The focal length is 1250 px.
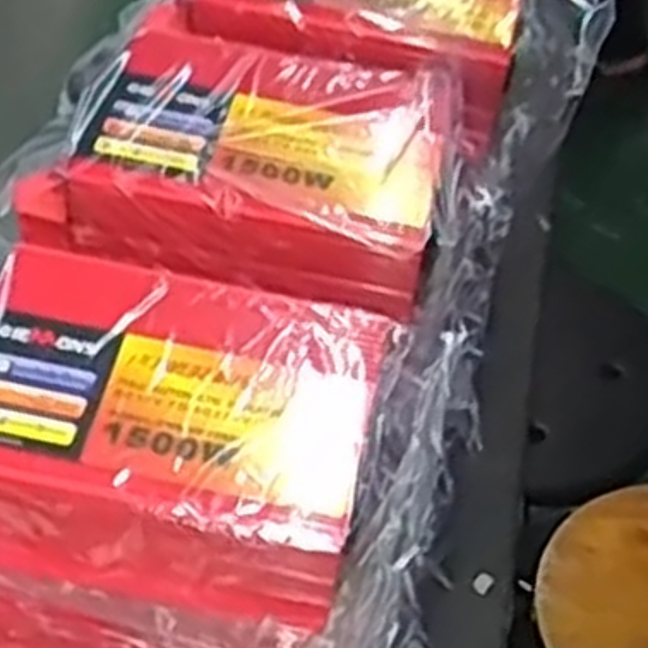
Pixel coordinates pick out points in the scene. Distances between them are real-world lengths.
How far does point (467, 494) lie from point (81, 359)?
0.427 metres

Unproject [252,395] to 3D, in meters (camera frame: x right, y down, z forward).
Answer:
(-0.035, 0.035, 0.614)

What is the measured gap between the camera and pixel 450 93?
75.8 cm

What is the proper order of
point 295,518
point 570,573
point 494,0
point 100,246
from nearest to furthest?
1. point 295,518
2. point 100,246
3. point 494,0
4. point 570,573

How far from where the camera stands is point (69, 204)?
718 mm

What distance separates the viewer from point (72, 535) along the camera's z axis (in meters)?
0.590

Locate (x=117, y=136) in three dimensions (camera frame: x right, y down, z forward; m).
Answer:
(-0.119, -0.108, 0.729)

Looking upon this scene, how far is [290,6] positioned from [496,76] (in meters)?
0.137

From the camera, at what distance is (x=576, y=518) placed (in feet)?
4.106

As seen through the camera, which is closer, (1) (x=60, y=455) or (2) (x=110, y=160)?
(1) (x=60, y=455)

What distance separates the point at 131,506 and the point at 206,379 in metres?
0.077

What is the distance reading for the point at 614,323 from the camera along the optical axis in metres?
1.497

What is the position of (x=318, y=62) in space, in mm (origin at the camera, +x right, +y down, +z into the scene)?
(-4, -162, 789)

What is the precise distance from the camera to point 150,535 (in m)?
0.588

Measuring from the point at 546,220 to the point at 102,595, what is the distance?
2.190 ft

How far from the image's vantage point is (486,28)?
2.667ft

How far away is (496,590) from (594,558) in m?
0.347

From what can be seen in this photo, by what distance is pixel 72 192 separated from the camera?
71.1 cm

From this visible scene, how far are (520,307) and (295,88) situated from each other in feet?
1.321

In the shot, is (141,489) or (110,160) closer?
(141,489)

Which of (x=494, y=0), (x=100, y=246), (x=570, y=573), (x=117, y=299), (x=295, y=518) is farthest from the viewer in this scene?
(x=570, y=573)

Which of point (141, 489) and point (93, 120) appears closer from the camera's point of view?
point (141, 489)

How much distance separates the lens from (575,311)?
1.452m
